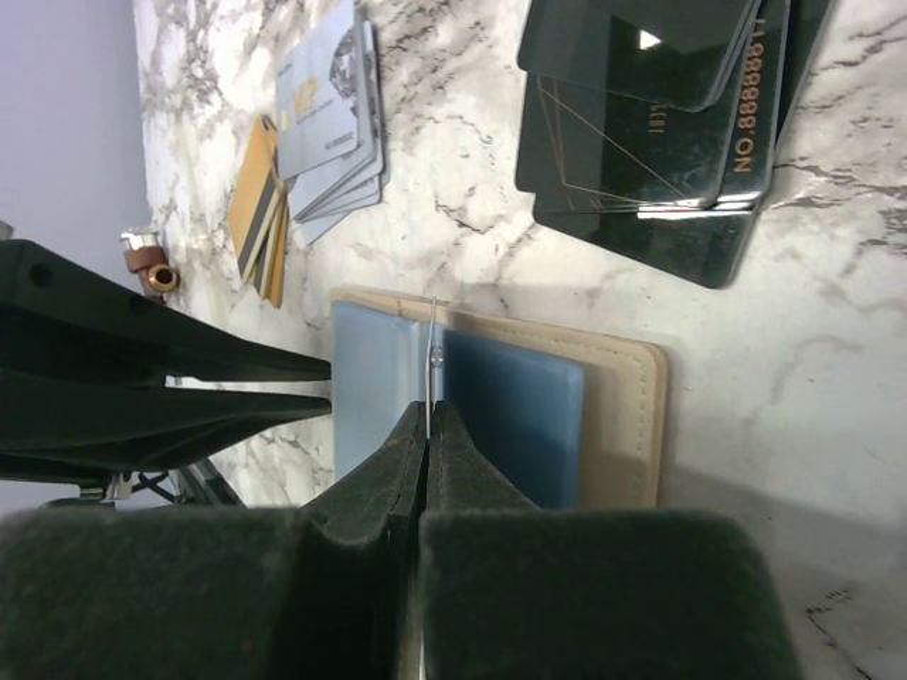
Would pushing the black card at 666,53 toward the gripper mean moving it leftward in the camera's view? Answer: Yes
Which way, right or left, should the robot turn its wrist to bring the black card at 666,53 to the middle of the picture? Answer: Right
